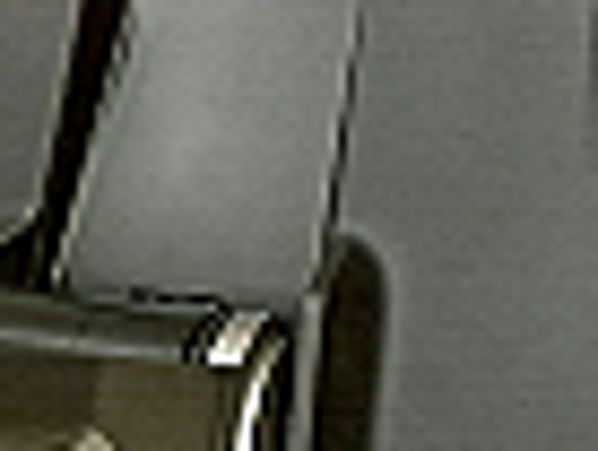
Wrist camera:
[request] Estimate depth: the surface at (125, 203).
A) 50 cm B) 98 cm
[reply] A
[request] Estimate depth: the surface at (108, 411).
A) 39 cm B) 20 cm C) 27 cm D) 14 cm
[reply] C
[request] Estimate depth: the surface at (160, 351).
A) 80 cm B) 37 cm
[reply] B
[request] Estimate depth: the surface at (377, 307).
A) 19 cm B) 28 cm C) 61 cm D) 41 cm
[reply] D
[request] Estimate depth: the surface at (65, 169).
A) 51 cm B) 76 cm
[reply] A
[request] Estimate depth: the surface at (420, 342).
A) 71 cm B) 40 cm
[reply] B
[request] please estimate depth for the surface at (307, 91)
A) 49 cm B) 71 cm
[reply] A
